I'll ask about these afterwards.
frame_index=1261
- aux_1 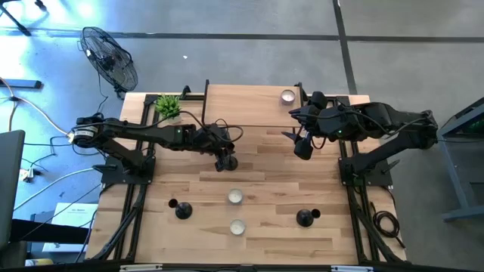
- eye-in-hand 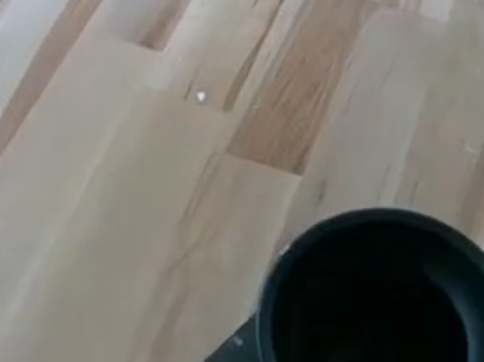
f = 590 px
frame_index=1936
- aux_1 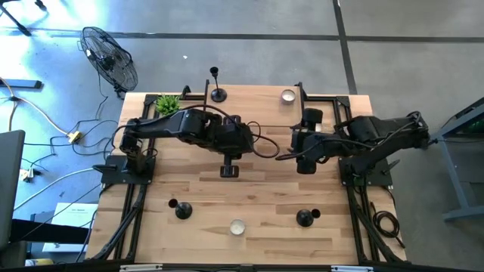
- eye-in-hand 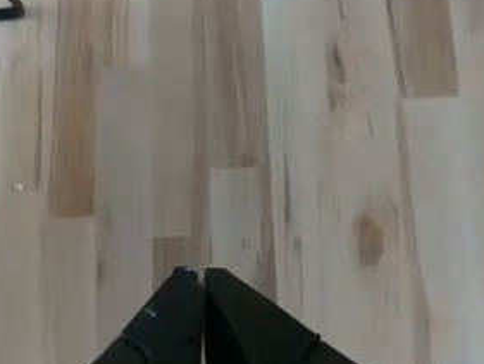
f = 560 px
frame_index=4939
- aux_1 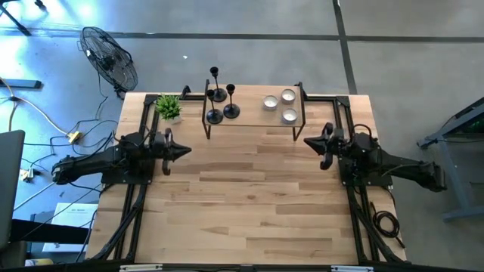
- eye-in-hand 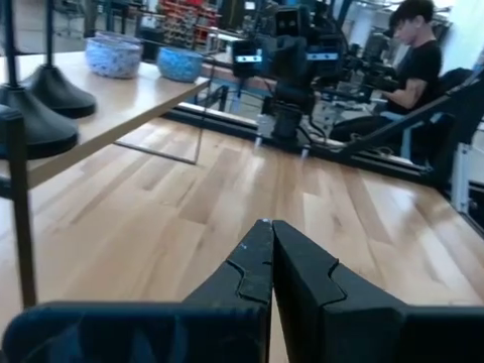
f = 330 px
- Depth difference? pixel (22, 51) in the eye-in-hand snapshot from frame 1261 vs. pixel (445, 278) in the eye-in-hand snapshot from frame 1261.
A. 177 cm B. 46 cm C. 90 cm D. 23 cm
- D.
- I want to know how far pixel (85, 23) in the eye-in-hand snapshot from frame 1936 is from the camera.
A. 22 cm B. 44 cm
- B.
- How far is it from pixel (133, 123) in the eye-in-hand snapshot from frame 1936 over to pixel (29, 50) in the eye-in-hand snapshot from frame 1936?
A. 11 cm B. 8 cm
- A.
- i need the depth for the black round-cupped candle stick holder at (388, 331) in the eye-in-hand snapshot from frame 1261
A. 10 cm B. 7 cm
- A.
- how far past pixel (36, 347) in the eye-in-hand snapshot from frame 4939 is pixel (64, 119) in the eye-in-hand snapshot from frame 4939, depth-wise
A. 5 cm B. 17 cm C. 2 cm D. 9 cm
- B.
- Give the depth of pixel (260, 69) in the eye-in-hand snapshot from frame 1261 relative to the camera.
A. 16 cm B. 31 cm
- B.
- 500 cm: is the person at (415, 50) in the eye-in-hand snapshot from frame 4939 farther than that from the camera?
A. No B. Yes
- A.
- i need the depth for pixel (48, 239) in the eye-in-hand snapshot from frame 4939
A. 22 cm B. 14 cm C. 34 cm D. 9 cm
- C.
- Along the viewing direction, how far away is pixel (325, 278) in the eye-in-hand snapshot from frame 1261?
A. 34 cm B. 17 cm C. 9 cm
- C.
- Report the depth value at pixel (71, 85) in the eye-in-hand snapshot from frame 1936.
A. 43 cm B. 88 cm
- A.
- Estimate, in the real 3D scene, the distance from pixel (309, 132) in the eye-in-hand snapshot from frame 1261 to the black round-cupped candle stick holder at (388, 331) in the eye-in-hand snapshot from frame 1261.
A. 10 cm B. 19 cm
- B.
